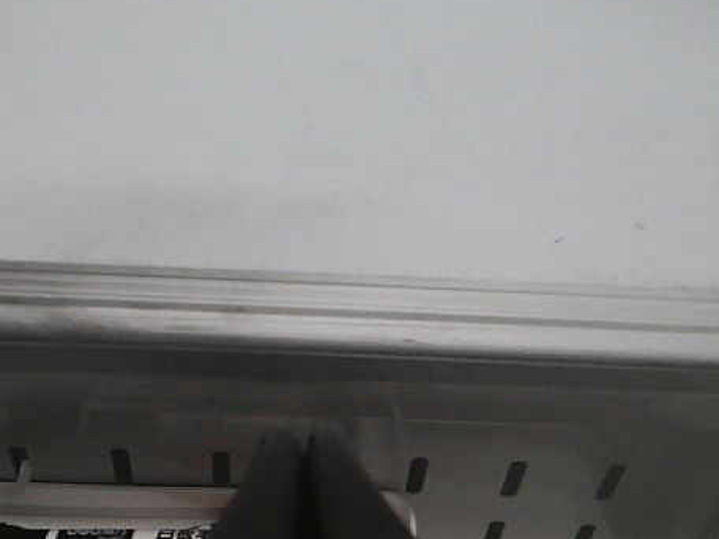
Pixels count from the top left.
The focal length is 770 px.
The spot at x=227, y=230 is at a depth of 20 cm.
The photo places the spot at x=439, y=483 at a depth of 32 cm.
The depth of the spot at x=447, y=26 is 21 cm.
The range from the camera to the spot at x=204, y=527 is 31 cm.
The spot at x=204, y=527 and the spot at x=439, y=483 are 10 cm apart.
Measured from the camera, the spot at x=183, y=528 is 30 cm away.
A string stretched from the spot at x=612, y=19 to the spot at x=183, y=528 would measure 24 cm.
